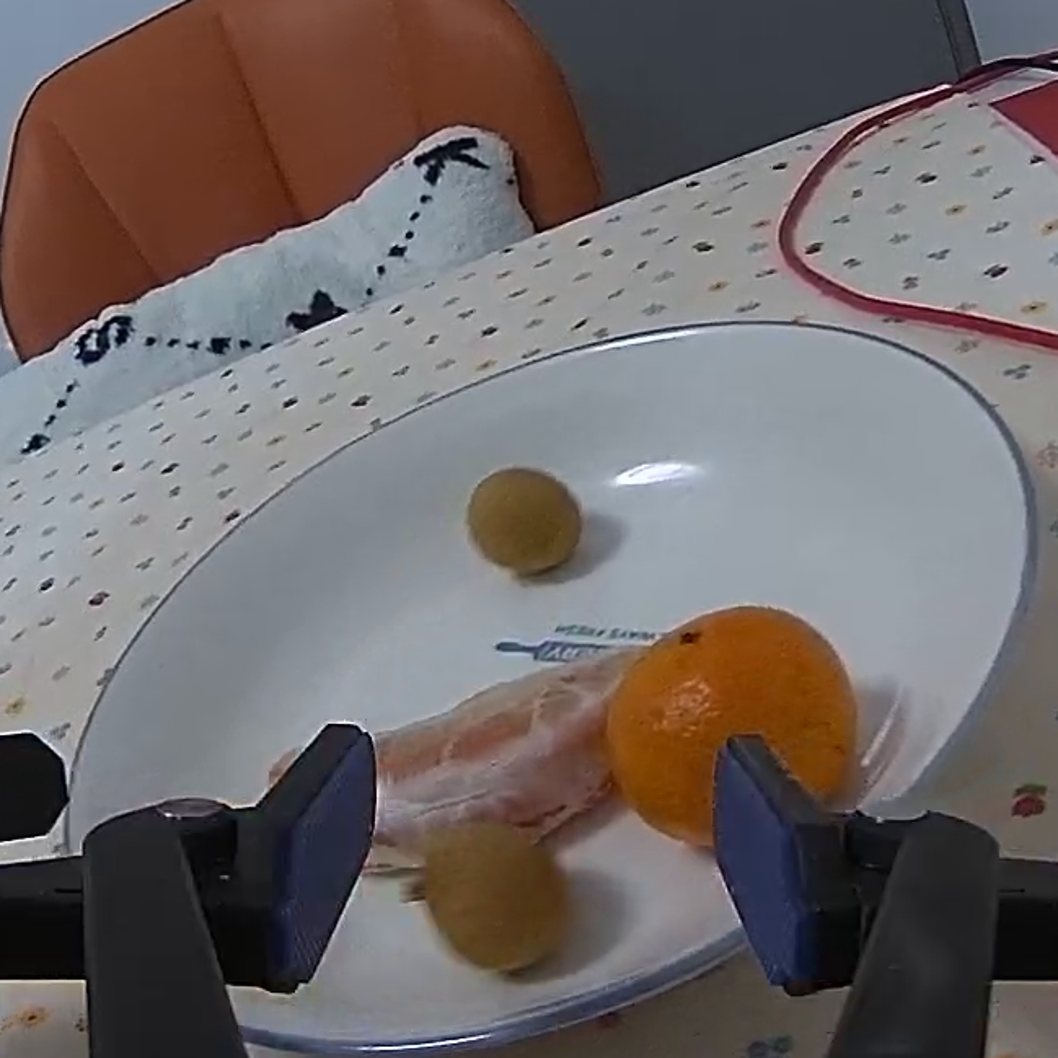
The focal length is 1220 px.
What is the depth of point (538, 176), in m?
0.881
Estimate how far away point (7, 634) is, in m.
0.414
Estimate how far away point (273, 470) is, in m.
0.439
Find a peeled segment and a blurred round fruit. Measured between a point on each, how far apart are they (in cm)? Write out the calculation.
Peeled segment: pixel (507, 750), depth ≈ 22.1 cm
Blurred round fruit: pixel (499, 894), depth ≈ 19.6 cm
Difference across the image ≈ 1.9 cm
Depth difference = 22.1 − 19.6 = 2.5 cm
Distance = √(difference across the image² + depth difference²) = √(1.9² + 2.5²) = 3.1 cm
